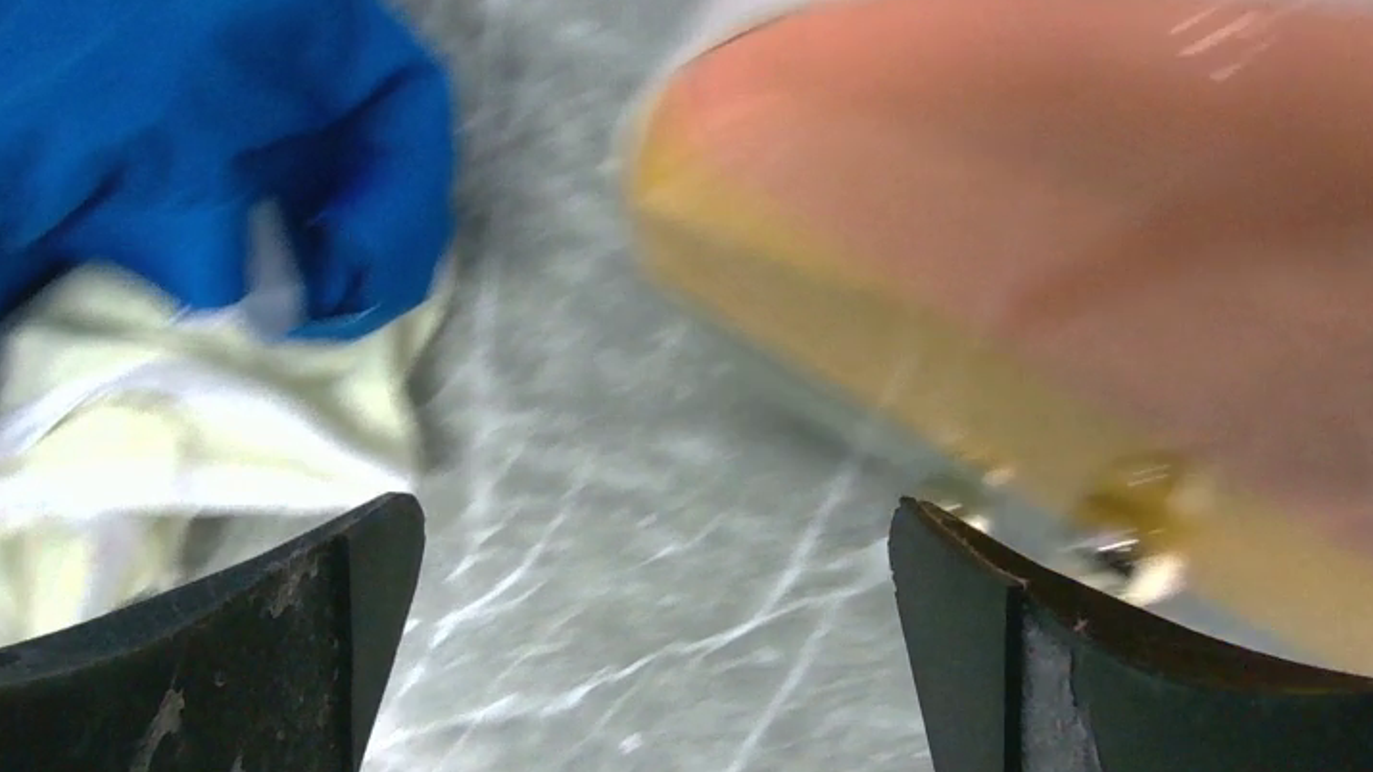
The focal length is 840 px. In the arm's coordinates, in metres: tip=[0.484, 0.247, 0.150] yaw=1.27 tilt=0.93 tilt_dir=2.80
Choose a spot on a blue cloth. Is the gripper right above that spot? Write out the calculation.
Blue cloth: pixel (177, 87)
Where the gripper would land: (651, 490)
Offset right in the image: about -0.113 m
Offset up in the image: about 0.097 m
Image right, in the arm's axes = (cos(yaw), sin(yaw)) = (cos(1.27), sin(1.27)) = (0.296, 0.955)
Image up, in the arm's axes = (-sin(yaw), cos(yaw)) = (-0.955, 0.296)
Move = offset right * image right + offset up * image up = -0.113 * (0.296, 0.955) + 0.097 * (-0.955, 0.296) = (-0.126, -0.079) m
Goal = tip + move = (0.484, 0.247) + (-0.126, -0.079) = (0.358, 0.168) m
Distance to move = sqrt((-0.126)^2 + (-0.079)^2) = 0.149 m
Lined up (within 0.02 m)? 0.149 >= 0.02, so no
